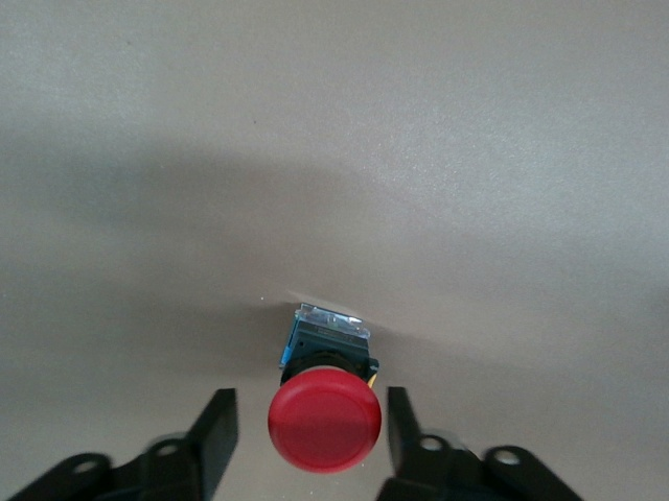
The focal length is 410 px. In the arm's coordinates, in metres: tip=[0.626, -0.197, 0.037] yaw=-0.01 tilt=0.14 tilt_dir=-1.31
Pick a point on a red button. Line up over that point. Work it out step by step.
Red button: pixel (324, 422)
Going straight down, the gripper lands at: (312, 407)
Error right in the picture ~ 0.005 m
Error up in the picture ~ 0.014 m (measured in the arm's xy plane; from this camera angle, the point appears below the landing spot)
Picture right, in the arm's axes = (cos(yaw), sin(yaw)) = (cos(-0.01), sin(-0.01)) = (1.000, -0.010)
Picture up, in the arm's axes = (-sin(yaw), cos(yaw)) = (0.010, 1.000)
Move = error right * picture right + error up * picture up = 0.005 * (1.000, -0.010) + 0.014 * (0.010, 1.000) = (0.005, 0.014) m
Target = tip + move = (0.626, -0.197) + (0.005, 0.014) = (0.631, -0.183) m
Distance to move = sqrt(0.005**2 + 0.014**2) = 0.015 m
Lined up already (within 0.02 m)? 0.015 < 0.02, so yes
